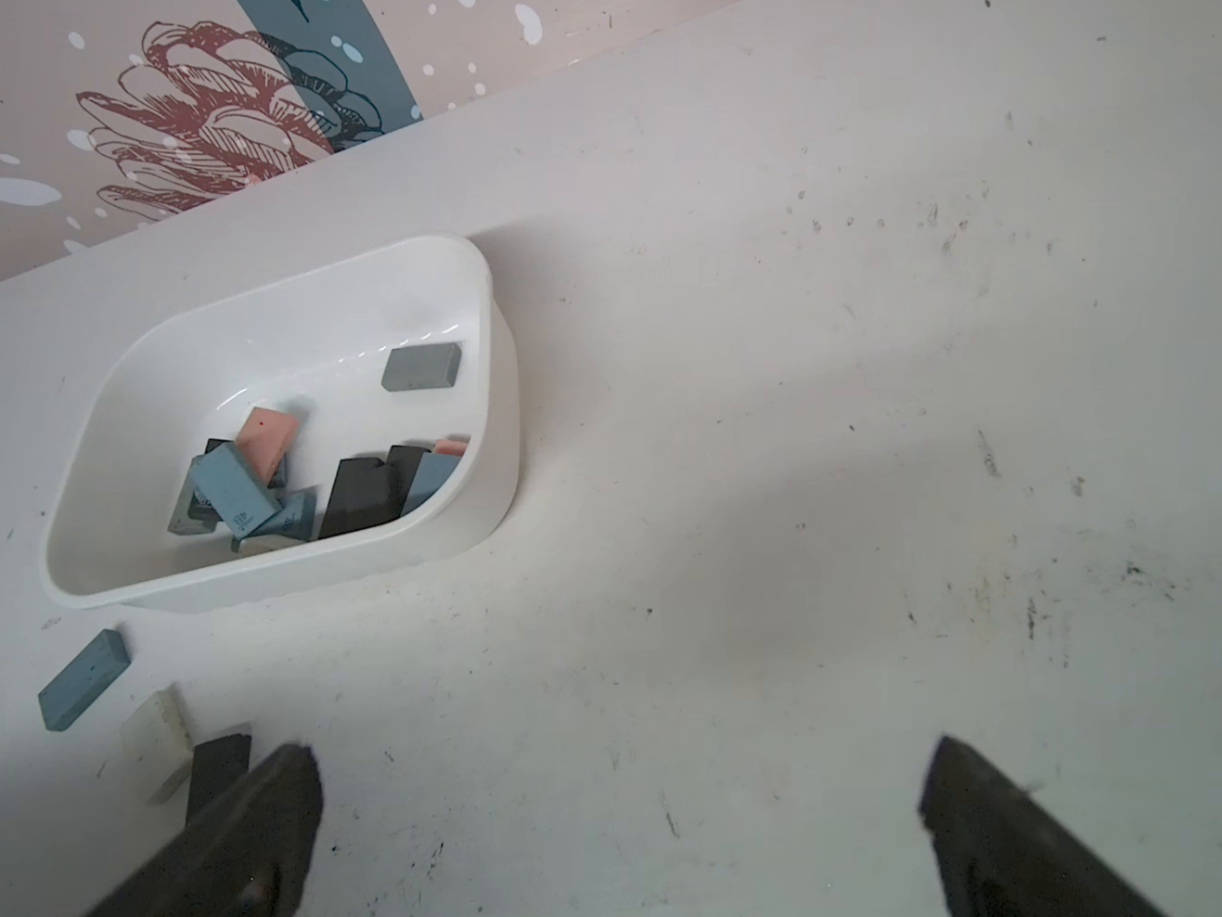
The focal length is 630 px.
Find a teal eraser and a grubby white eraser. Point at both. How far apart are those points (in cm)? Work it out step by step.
Teal eraser: pixel (246, 504), depth ~ 33.9 cm
Grubby white eraser: pixel (153, 736), depth ~ 31.1 cm
Gap across the image ~ 10.8 cm
Depth gap = 33.9 - 31.1 = 2.8 cm
Straight-line distance = sqrt(gap across the image**2 + depth gap**2) = sqrt(10.8**2 + 2.8**2) = 11.2 cm
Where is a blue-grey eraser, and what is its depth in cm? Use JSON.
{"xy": [104, 659], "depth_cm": 34.2}
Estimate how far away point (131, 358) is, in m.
0.367
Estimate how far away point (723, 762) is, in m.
0.247
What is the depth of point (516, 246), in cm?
41.5
